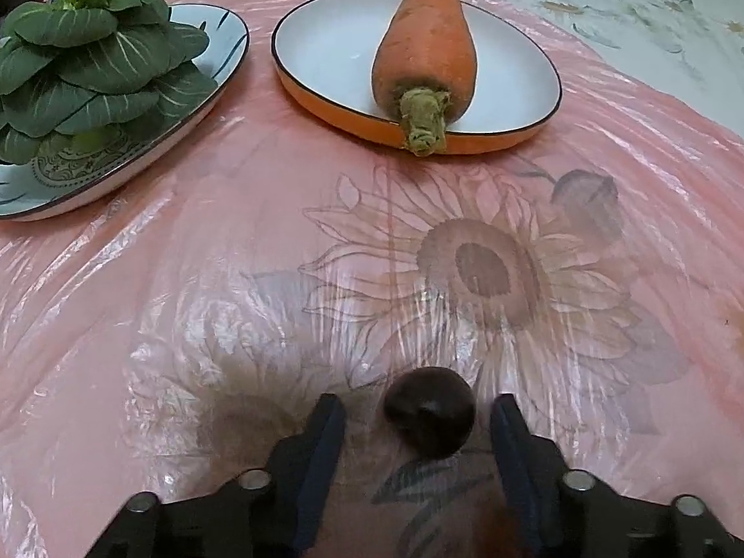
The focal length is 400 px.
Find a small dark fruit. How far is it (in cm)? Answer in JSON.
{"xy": [427, 413], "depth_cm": 10.7}
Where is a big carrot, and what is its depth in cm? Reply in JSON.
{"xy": [425, 42], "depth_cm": 14.5}
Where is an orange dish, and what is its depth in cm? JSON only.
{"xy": [309, 82], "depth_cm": 16.8}
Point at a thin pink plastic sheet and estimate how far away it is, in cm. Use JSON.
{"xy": [90, 319], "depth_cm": 10.6}
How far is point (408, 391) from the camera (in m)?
0.111
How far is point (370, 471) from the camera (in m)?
0.114
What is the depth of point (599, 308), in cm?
15.7
